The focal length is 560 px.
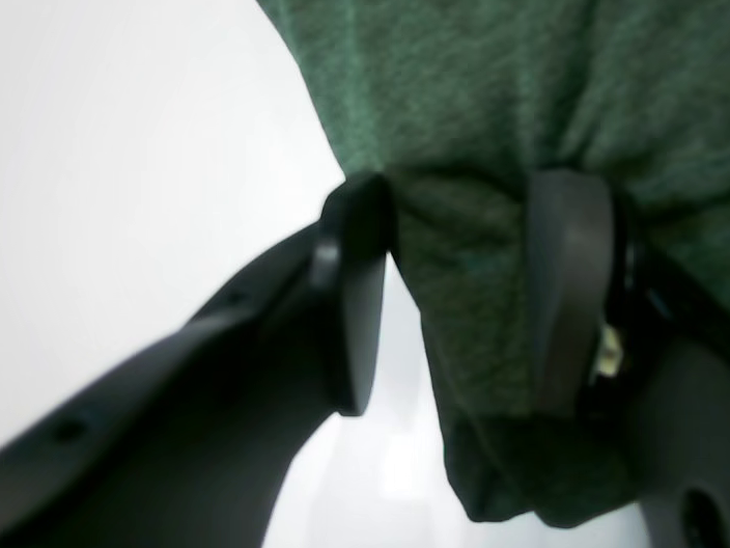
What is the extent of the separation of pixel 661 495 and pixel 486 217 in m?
0.06

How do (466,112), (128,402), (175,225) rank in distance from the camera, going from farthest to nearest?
(175,225) → (466,112) → (128,402)

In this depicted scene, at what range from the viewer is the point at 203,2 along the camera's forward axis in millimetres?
157

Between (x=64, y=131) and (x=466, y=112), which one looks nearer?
(x=466, y=112)

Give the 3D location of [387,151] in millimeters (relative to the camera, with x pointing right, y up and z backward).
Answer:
(5, 26, -121)

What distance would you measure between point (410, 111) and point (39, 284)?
0.406ft

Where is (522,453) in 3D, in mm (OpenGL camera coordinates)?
(31, -35, -109)

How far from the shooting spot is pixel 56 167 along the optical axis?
17.9 cm

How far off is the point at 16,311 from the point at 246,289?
12.8 centimetres

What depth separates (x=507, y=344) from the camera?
110 mm

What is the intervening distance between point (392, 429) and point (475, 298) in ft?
0.14

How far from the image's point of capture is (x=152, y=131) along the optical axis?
16.4 centimetres

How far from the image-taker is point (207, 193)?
0.513 ft

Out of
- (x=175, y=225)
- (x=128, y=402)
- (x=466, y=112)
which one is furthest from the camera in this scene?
(x=175, y=225)

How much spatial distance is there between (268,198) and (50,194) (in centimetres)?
7.2

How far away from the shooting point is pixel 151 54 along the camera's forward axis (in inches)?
6.48

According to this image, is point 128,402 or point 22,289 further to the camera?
point 22,289

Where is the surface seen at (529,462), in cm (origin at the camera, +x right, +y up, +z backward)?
(3.3, -3.7, -10.9)

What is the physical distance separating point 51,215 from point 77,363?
0.04m

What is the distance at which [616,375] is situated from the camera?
0.08m

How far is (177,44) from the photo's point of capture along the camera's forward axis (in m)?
0.16

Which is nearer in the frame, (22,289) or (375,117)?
(375,117)

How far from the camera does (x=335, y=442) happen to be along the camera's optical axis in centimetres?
14.2
